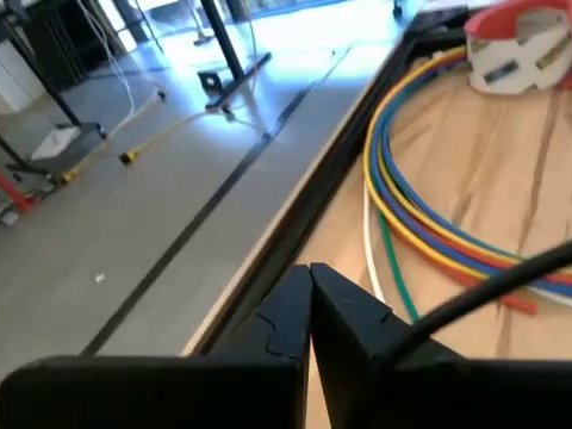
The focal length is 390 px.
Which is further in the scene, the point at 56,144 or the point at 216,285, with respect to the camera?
the point at 56,144

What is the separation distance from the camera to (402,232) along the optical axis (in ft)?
0.90

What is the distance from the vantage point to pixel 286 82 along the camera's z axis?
8.369 feet

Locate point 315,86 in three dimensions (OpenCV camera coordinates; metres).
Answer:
(0.176, -0.786, 2.384)

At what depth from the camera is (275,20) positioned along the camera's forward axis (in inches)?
137.77

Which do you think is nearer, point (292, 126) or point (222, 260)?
point (222, 260)

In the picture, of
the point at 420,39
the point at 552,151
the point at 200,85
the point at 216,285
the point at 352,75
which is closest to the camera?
the point at 552,151

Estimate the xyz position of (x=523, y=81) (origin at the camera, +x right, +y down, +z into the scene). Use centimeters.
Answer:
(20.4, -11.5, 34.2)

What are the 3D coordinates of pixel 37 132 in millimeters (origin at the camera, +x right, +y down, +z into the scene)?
(-2014, -662, 2994)

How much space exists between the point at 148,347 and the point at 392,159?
4.081ft

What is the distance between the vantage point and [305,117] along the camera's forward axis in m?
2.15

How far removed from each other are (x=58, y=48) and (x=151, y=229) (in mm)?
2845

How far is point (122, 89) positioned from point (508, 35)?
12.362 feet

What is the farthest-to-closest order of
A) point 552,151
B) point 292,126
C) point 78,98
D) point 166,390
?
point 78,98 > point 292,126 > point 552,151 > point 166,390

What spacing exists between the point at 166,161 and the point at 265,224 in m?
0.99

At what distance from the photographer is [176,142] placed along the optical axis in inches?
94.54

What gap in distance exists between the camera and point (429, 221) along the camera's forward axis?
273 millimetres

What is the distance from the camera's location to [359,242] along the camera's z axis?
29.0cm

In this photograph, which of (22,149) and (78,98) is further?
(78,98)

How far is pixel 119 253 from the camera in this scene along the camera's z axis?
174.7 cm

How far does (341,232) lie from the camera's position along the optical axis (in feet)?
0.99

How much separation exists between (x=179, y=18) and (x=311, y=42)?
1.72 metres

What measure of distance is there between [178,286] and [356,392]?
1502 millimetres
